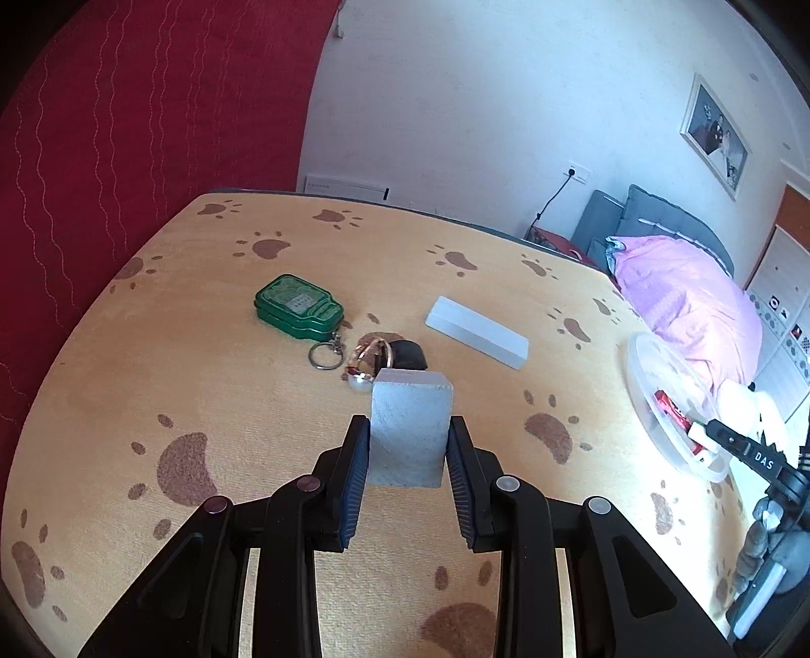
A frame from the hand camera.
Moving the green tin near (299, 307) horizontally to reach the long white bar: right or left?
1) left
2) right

2) right

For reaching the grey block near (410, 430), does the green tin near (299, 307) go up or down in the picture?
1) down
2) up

1) down

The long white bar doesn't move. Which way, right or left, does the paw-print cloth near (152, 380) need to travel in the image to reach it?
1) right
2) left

1) right

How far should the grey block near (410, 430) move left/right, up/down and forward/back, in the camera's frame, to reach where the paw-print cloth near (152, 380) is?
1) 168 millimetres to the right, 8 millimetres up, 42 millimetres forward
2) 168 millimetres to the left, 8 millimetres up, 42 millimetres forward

2) 168 millimetres to the left, 8 millimetres up, 42 millimetres forward

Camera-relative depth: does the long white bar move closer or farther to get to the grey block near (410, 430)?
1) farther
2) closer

2) closer

